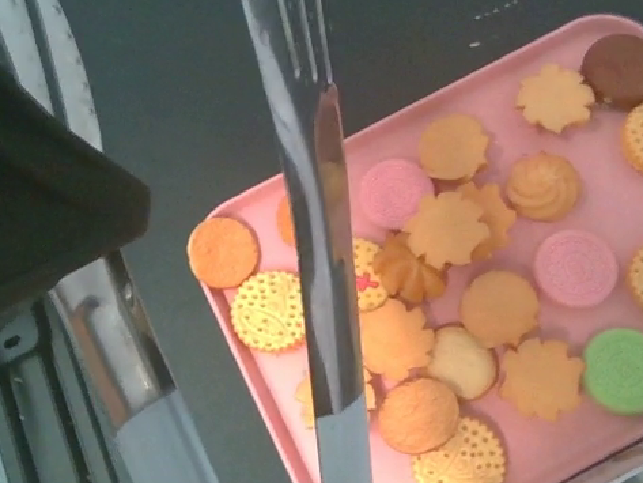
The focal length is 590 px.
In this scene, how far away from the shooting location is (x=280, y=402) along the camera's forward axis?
326 mm

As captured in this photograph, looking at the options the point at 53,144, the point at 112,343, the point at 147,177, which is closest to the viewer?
the point at 53,144

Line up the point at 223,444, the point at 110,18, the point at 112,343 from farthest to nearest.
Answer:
the point at 110,18 > the point at 223,444 > the point at 112,343

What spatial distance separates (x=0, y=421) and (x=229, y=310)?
0.151 meters

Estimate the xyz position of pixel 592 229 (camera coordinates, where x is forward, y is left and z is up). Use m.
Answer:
(0.333, -0.153, 0.007)

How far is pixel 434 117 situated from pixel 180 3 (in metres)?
0.200

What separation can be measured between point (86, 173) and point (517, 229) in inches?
10.84

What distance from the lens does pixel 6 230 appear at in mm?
90

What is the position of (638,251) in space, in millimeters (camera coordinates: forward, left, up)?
(322, -173, -5)

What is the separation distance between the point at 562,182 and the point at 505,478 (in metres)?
0.163

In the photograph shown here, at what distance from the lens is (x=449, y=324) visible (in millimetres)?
327

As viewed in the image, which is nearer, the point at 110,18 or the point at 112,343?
the point at 112,343

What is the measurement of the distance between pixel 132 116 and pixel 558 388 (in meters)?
0.309

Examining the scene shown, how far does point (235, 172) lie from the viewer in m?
0.374

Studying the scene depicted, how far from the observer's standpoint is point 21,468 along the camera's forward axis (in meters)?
0.333

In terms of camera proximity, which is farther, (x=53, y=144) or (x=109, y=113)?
(x=109, y=113)

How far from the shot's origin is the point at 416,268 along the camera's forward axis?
322 millimetres

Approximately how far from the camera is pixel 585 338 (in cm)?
31.6

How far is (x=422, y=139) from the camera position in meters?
0.347

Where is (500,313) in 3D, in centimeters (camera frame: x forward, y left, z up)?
(31.2, -9.5, -3.8)

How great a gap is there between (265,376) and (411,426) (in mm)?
86

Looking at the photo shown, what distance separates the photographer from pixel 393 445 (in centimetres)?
29.8

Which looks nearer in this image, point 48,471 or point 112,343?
point 112,343
